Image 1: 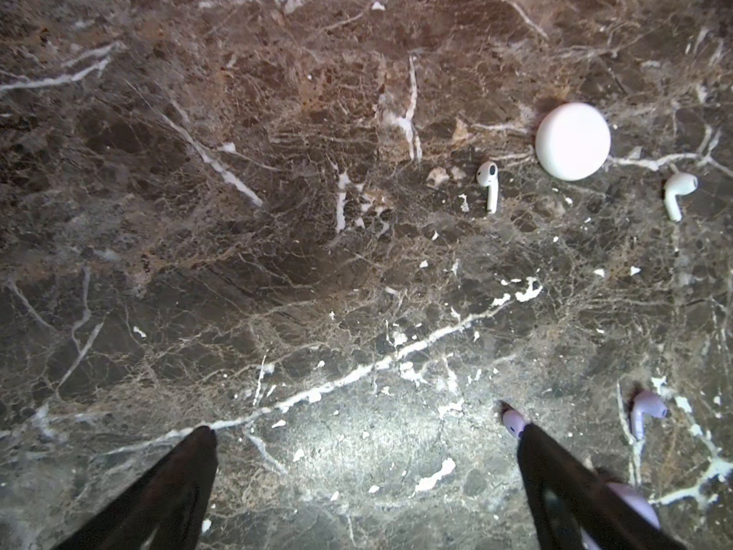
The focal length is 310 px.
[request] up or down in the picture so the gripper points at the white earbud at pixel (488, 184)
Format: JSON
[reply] {"value": "up"}
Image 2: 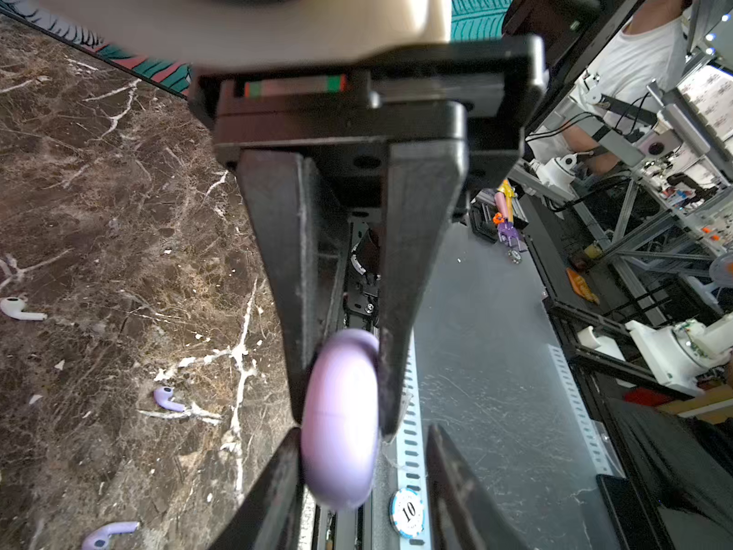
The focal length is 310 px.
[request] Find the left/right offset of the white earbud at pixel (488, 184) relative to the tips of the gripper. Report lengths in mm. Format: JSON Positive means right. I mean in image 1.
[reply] {"right_mm": 90}
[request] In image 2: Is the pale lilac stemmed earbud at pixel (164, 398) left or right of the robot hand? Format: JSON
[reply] {"value": "left"}
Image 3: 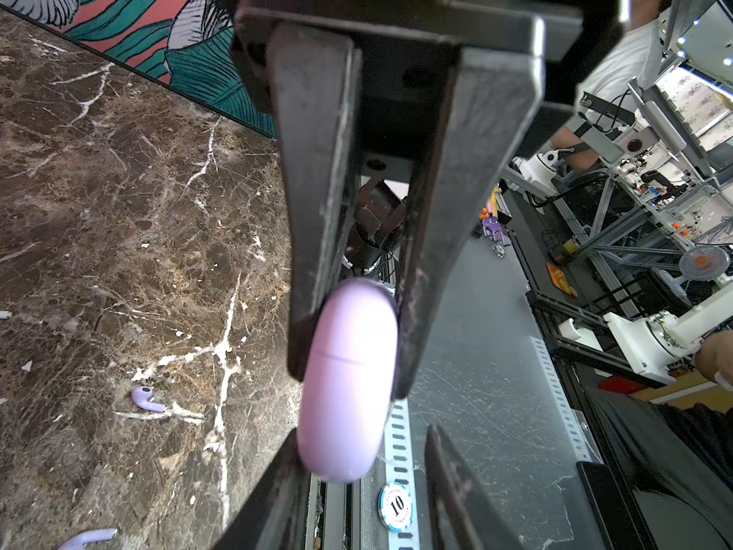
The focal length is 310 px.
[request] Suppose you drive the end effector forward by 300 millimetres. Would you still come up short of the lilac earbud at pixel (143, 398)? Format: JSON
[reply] {"value": false}
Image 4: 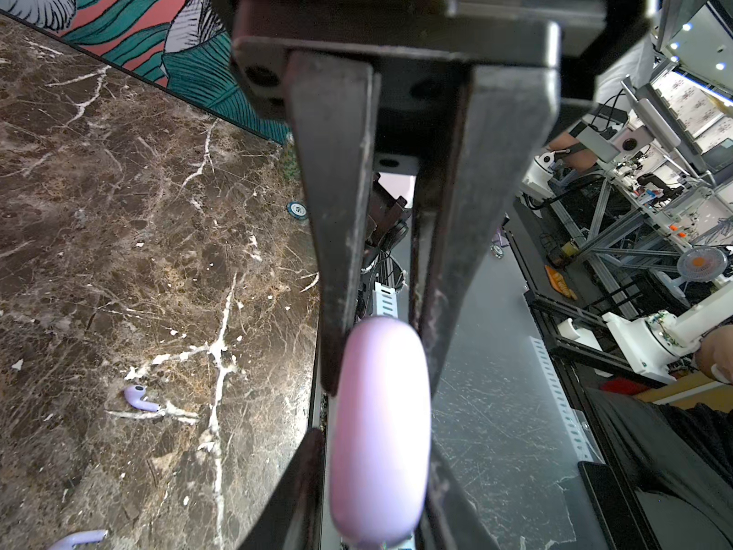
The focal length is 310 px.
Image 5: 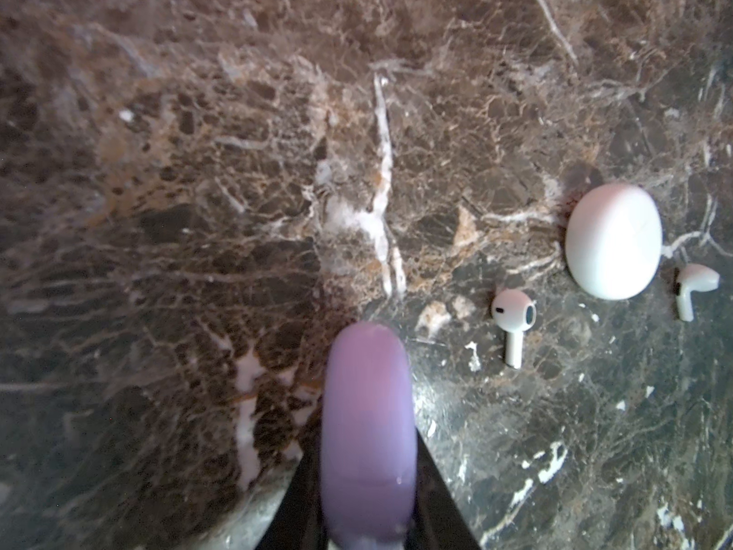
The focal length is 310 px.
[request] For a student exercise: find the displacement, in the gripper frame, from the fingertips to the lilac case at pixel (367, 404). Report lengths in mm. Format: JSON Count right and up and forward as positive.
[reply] {"right_mm": 2, "up_mm": 27, "forward_mm": -9}
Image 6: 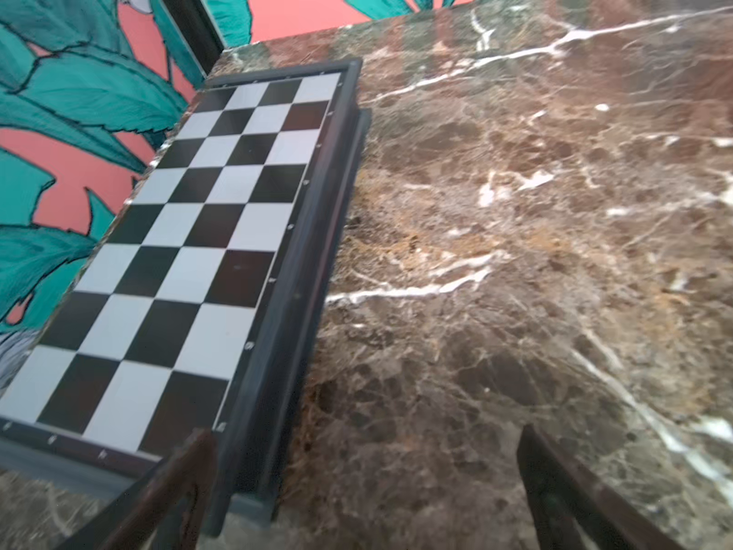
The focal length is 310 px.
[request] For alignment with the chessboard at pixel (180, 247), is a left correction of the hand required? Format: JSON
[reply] {"value": true}
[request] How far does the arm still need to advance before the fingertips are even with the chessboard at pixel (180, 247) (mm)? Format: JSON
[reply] {"value_mm": 86}
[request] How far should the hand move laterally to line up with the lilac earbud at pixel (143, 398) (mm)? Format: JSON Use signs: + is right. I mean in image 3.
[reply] {"right_mm": -196}
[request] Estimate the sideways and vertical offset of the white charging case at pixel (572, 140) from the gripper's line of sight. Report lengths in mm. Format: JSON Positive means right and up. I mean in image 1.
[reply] {"right_mm": 147, "up_mm": 64}
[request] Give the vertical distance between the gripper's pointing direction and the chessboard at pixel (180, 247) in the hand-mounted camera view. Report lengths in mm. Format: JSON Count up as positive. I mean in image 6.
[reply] {"up_mm": 24}
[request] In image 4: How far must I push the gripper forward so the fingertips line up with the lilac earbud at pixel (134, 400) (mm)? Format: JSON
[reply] {"value_mm": 137}
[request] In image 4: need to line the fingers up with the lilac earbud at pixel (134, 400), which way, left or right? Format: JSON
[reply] {"value": "left"}
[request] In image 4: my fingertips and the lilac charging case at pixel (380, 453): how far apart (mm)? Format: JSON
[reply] {"value_mm": 39}
